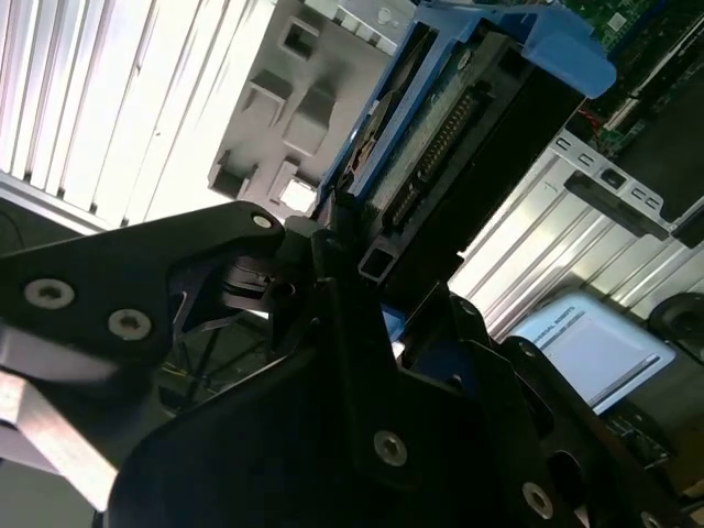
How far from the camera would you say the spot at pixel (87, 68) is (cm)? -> 45.0 cm
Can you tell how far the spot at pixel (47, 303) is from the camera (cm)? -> 6.8 cm
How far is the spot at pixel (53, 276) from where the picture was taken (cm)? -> 7.2 cm
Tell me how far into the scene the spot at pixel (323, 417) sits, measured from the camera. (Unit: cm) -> 7.6 cm
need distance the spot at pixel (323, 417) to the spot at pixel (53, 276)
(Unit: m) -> 0.052 m
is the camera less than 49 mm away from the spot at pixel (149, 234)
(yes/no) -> no
